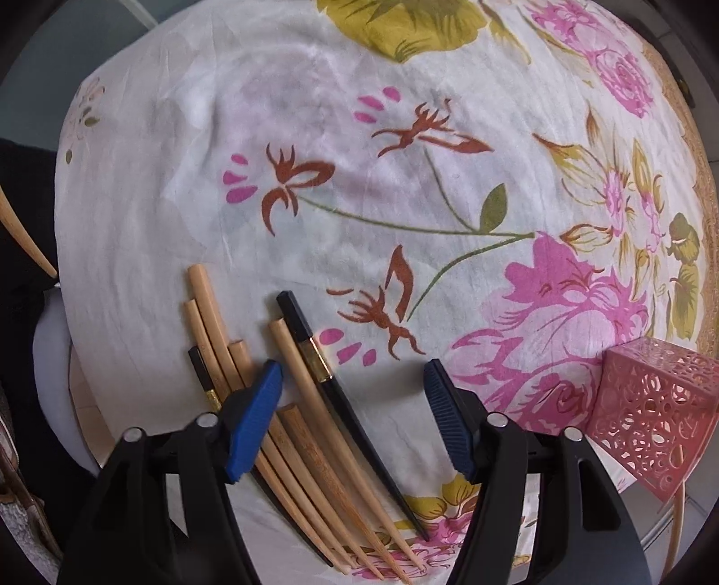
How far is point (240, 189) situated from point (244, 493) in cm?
16.9

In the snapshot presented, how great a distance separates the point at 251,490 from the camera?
0.13 meters

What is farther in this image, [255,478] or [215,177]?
[255,478]

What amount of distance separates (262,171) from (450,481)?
0.19 metres

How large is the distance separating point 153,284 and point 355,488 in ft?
0.50

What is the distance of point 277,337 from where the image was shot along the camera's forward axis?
11.3 cm

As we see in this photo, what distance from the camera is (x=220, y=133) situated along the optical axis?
0.10m

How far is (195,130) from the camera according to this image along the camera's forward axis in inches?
3.93

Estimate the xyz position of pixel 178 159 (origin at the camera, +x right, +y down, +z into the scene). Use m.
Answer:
(-0.085, -0.067, 0.102)

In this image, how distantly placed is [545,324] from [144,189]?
0.22 m

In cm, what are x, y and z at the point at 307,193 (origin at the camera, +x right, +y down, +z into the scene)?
(-1.9, -4.3, 10.7)

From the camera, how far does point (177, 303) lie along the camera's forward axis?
0.11 metres

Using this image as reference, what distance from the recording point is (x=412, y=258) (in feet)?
0.37

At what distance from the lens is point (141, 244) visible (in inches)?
4.23

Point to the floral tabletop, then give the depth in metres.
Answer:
[360,180], 0.107 metres

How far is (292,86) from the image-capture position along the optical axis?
9.8 cm

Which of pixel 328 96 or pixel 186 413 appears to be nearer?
pixel 328 96
